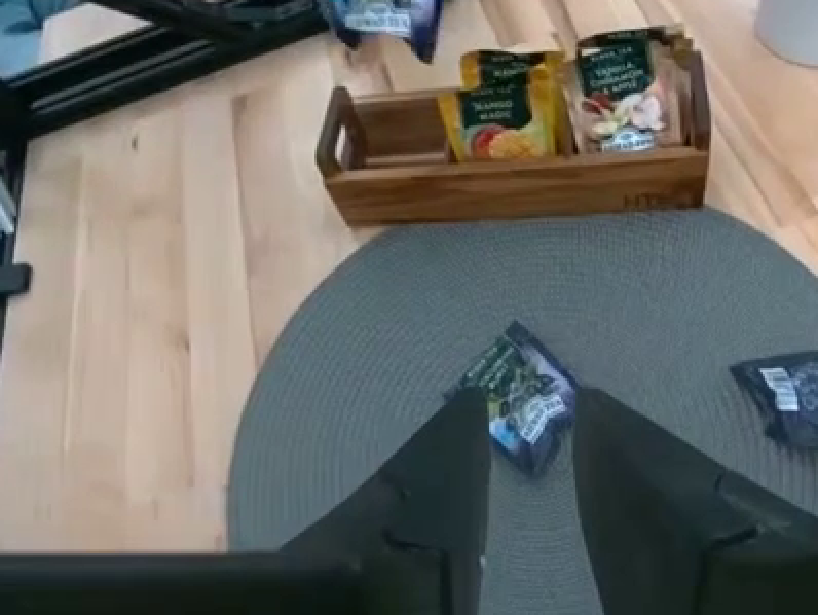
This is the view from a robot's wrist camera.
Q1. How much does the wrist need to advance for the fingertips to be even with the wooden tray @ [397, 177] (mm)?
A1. 332mm

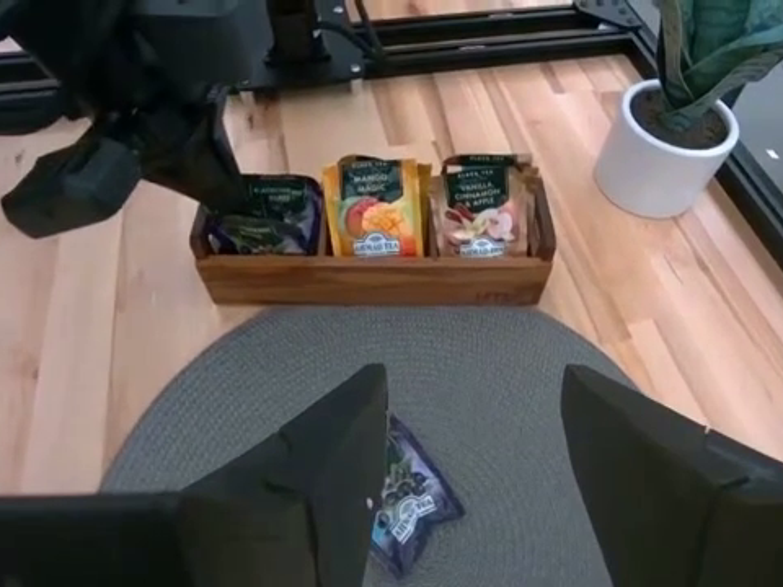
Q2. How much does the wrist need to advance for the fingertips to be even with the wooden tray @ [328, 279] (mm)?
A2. 258mm

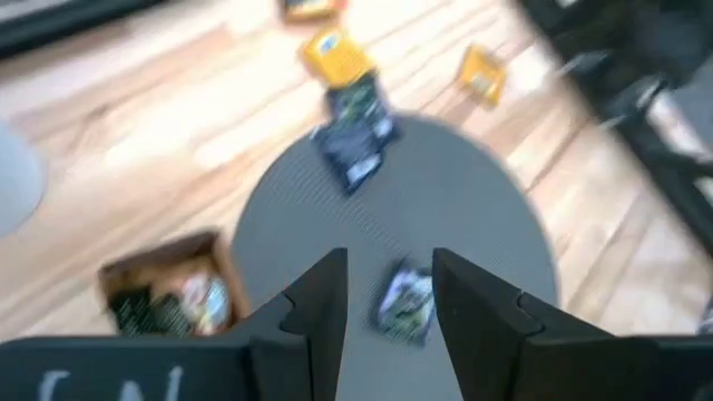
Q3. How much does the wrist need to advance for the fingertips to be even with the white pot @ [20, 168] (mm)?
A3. 134mm

